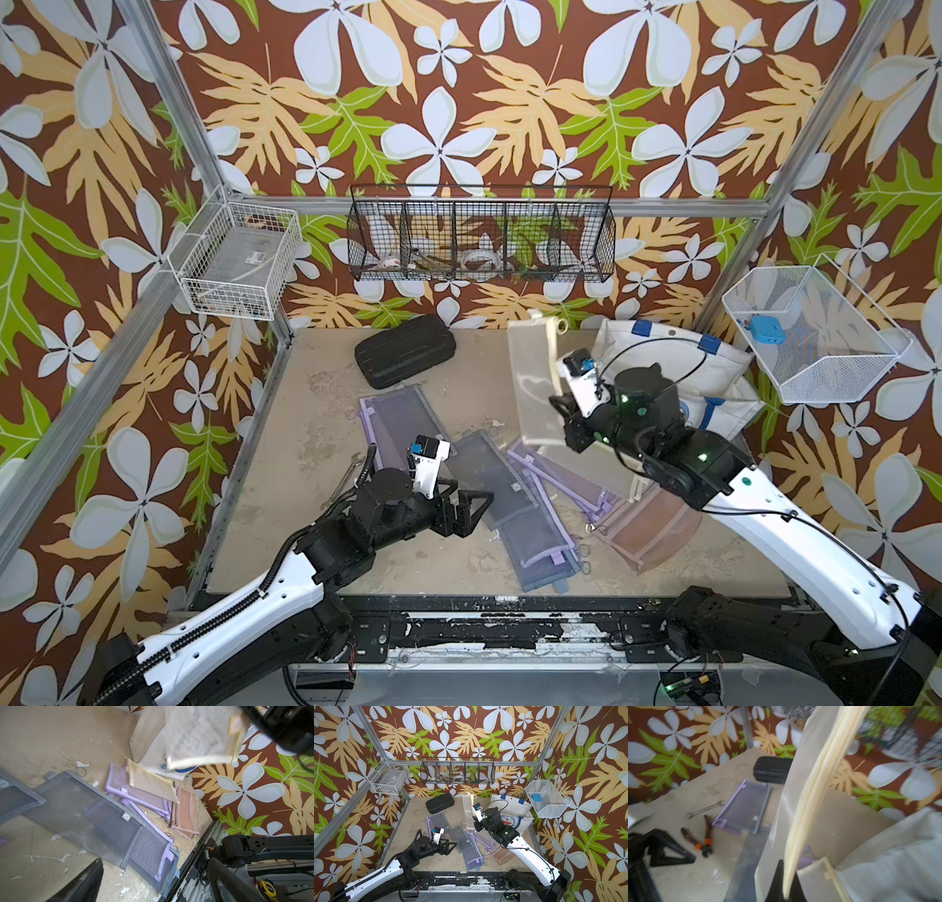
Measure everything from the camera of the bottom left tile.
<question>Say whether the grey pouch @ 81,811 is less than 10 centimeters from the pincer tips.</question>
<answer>Nope</answer>
